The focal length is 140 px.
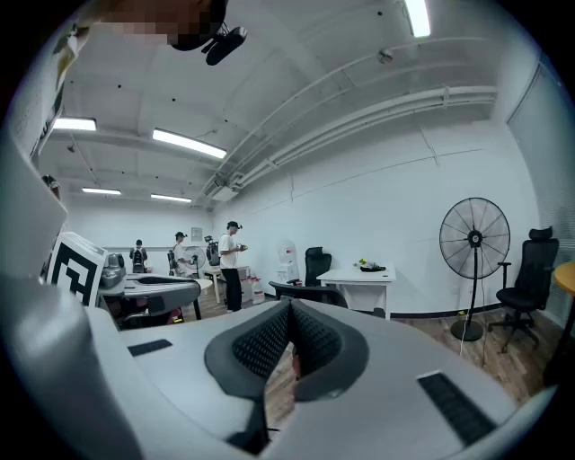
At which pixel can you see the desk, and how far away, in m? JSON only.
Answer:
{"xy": [365, 275], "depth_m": 1.632}

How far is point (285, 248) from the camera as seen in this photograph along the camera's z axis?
2.897 metres

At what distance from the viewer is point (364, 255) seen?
6.885ft

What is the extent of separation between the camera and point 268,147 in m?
3.316

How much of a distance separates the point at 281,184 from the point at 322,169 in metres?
1.160

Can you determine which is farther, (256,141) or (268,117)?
(256,141)

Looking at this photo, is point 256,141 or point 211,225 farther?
point 211,225

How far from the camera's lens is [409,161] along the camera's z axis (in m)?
1.647

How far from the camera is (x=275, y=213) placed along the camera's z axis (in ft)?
11.442

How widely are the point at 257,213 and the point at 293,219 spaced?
137.7 cm

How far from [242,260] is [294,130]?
4101 mm

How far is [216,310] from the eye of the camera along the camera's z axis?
2709mm

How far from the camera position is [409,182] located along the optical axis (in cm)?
166.9

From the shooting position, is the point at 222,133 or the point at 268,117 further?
the point at 222,133

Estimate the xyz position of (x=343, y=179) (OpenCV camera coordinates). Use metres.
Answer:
(1.032, -0.998, 2.396)

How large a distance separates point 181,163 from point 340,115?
14.052 ft

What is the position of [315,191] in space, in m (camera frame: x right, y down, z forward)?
(0.556, -0.839, 2.770)

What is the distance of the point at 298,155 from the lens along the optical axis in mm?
2570
